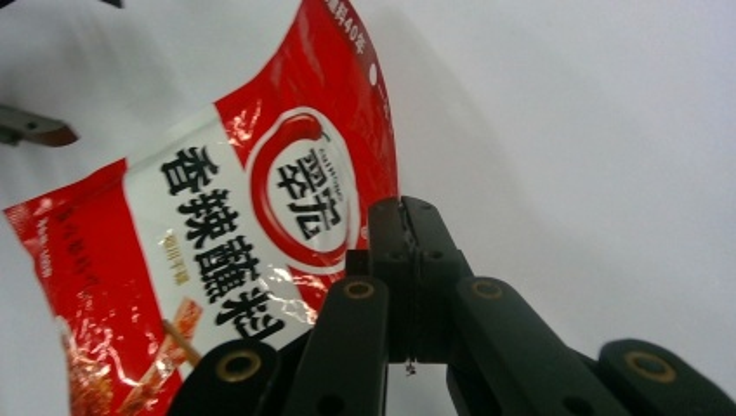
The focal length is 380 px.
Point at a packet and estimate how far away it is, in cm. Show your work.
Position in the image: (188, 247)
Edge pixels: (62, 336), (387, 108)
Size in pixels = √((387 − 62)² + (336 − 108)²) = 397 px
True size ≈ 18.0 cm
Distance from the camera = focal length × true size / size in pixels = 380 × 18.0 / 397 = 17.2 cm
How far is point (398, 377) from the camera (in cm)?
15.5
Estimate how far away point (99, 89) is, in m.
0.235
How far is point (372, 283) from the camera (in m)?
0.077
